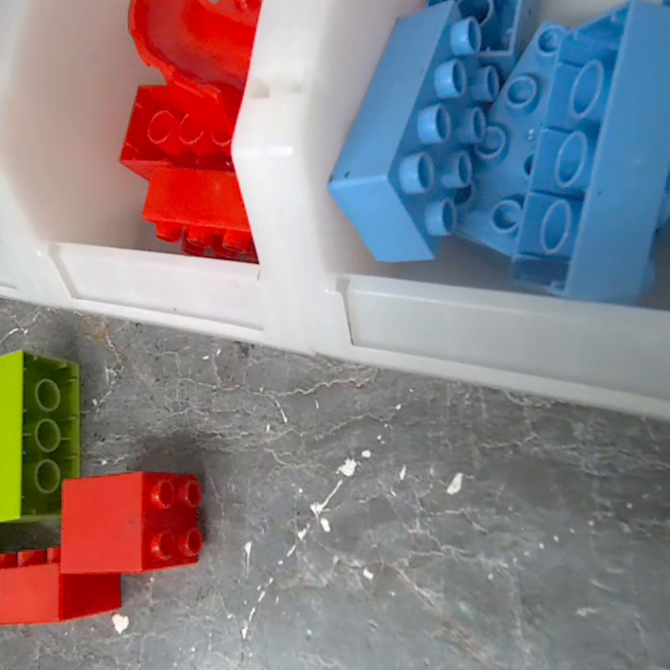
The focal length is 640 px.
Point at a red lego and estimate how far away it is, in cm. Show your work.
Pixel: (131, 517)
Opposite edges: (61, 529), (198, 517)
Apparent size = √((198 − 61)² + (529 − 517)²) = 138 px
True size ≈ 4.8 cm
Depth = focal length × true size / apparent size = 640 × 4.8 / 138 = 22.3 cm
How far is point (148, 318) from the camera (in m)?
0.229
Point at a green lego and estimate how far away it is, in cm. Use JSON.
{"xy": [30, 382], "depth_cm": 26.2}
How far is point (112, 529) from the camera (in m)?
0.220
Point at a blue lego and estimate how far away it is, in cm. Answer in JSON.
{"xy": [403, 161], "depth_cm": 15.9}
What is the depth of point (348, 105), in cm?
17.3
